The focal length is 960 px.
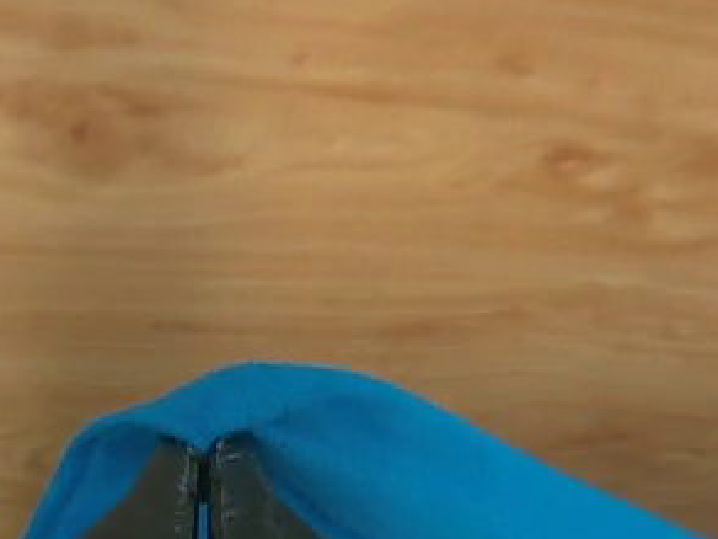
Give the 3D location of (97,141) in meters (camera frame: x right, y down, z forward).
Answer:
(-0.143, -0.070, 0.515)

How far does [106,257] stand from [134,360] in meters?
0.058

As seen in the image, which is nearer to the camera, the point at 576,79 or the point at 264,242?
the point at 264,242

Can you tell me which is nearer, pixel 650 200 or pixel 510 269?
pixel 510 269

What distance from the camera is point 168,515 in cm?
10.2

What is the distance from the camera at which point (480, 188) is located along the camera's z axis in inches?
24.20

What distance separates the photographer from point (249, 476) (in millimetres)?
119

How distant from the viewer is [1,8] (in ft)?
1.673

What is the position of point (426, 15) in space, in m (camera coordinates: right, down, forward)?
(0.041, -0.160, 0.629)

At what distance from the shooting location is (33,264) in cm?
48.4

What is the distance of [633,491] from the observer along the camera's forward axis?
0.609 m

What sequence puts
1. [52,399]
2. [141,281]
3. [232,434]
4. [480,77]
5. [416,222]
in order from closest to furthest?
[232,434], [52,399], [141,281], [416,222], [480,77]

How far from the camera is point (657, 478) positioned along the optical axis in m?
0.619

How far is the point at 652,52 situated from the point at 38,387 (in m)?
0.477

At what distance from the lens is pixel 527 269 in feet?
2.018

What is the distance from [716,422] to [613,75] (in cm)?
23.8

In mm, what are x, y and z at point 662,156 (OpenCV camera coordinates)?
(200, -75, 683)

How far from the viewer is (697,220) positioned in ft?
2.239

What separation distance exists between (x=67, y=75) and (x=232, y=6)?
11.2cm

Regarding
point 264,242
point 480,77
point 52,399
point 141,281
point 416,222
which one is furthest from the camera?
point 480,77

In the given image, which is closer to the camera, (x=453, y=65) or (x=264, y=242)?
(x=264, y=242)

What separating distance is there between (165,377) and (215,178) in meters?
0.118

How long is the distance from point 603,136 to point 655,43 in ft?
0.297
